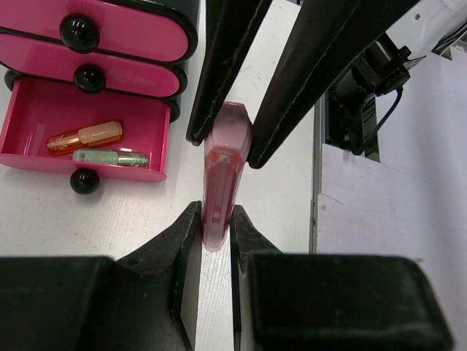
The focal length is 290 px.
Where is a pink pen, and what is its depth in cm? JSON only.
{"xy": [228, 142], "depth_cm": 8.1}
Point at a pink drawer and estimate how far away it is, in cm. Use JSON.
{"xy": [31, 56], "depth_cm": 27.8}
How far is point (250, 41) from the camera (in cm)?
6.4
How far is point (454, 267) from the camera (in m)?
0.46
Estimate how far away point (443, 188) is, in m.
0.52
